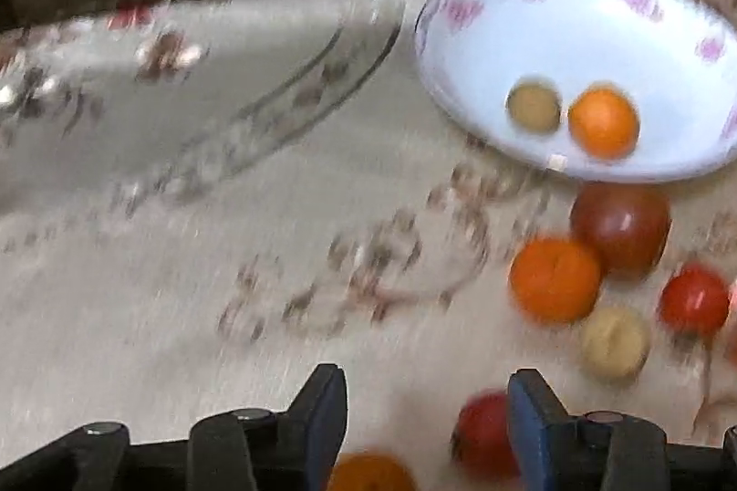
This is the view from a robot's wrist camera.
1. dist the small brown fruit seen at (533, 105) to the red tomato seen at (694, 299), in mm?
117 mm
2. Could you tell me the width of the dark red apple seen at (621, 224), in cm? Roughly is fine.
4 cm
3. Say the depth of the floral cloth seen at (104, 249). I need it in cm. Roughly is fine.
27 cm
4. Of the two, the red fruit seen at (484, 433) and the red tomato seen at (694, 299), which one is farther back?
The red tomato
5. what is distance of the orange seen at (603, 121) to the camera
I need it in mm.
289 mm
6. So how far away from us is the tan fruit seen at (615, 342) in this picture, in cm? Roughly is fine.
24 cm
